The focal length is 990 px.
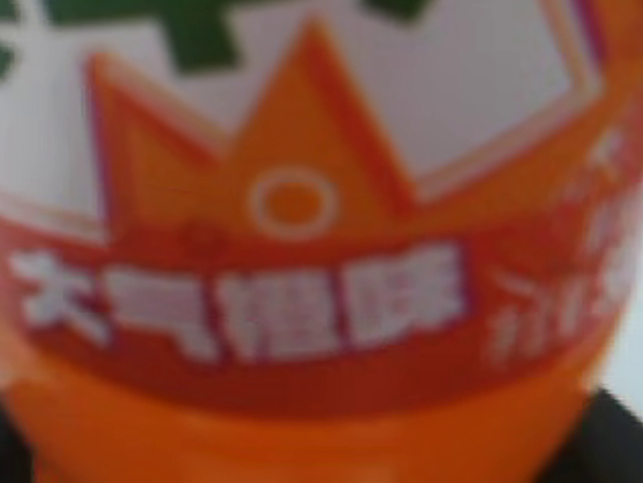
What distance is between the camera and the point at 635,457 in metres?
0.09

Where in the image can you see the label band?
[297,27]

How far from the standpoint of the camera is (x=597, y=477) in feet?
0.30

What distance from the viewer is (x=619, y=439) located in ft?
0.32

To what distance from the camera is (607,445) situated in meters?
0.10
